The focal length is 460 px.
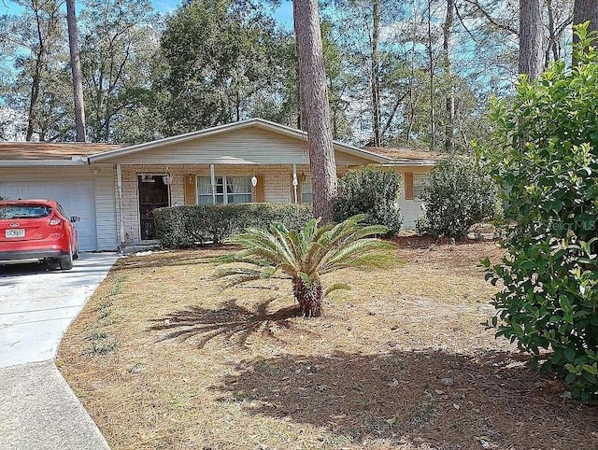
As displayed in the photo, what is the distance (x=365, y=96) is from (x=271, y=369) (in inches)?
1123

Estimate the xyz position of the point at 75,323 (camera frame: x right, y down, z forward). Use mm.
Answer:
(-2639, 1162, 5383)

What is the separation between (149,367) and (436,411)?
2.31 meters

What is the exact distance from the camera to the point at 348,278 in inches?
291

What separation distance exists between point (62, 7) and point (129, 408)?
29632mm

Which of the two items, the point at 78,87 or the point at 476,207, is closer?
the point at 476,207

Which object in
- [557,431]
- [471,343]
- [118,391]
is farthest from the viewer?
[471,343]

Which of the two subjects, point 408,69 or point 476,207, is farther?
point 408,69

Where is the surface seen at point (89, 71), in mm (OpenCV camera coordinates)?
(-13089, -9590, 28484)

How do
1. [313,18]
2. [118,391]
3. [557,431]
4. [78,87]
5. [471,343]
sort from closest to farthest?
[557,431] < [118,391] < [471,343] < [313,18] < [78,87]

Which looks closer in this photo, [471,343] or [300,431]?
[300,431]

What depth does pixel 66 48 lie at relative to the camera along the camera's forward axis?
90.4ft

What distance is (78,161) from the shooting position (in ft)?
40.8

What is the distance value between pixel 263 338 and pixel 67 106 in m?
29.0

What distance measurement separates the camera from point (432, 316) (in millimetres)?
4992

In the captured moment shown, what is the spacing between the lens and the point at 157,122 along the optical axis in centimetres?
2484

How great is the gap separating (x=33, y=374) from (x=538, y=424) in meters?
3.75

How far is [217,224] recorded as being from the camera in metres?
12.9

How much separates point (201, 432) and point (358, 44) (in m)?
30.0

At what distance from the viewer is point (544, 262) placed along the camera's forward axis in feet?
8.63

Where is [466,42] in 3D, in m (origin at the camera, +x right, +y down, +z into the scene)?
(9.41, -10.25, 25.61)

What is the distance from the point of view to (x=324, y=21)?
2770 cm

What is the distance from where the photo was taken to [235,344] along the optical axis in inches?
166
